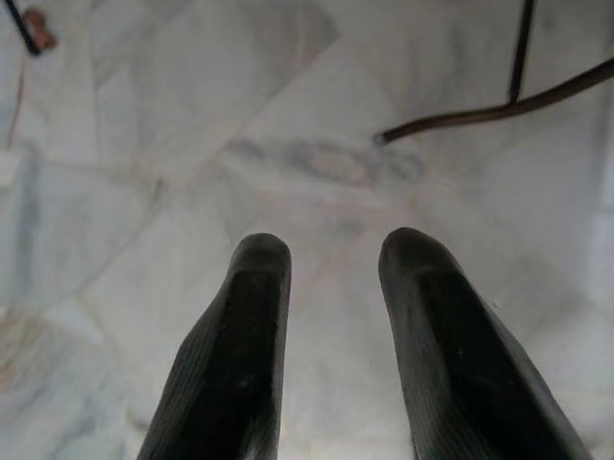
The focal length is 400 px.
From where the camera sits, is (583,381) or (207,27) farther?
(207,27)

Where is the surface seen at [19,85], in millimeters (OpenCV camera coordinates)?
(-659, -332, 905)

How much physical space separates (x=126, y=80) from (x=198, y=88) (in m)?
0.171

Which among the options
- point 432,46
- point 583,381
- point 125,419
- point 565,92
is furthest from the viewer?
point 432,46

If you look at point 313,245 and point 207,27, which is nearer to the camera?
point 313,245

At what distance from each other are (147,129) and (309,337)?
54.6 centimetres

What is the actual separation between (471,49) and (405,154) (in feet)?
0.900

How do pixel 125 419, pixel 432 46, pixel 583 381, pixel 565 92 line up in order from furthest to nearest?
pixel 432 46 > pixel 125 419 > pixel 583 381 > pixel 565 92

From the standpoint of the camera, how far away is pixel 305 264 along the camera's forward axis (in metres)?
0.694

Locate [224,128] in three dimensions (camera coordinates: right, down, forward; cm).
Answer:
(-16.8, -20.8, 80.4)

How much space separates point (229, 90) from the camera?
82.3 centimetres

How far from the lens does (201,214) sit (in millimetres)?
763

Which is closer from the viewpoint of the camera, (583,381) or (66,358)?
(583,381)

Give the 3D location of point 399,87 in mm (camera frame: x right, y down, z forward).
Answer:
(184, -283, 777)

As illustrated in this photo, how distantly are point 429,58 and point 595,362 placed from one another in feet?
2.013

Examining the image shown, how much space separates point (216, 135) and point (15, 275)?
0.503 meters

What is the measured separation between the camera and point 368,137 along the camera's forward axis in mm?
747

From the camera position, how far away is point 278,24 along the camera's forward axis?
84.1 centimetres

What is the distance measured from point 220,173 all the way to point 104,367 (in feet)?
1.377

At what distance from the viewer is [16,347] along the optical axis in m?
0.767

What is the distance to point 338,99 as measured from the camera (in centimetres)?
78.6

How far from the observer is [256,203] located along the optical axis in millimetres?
744

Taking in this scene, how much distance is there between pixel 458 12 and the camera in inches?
31.66
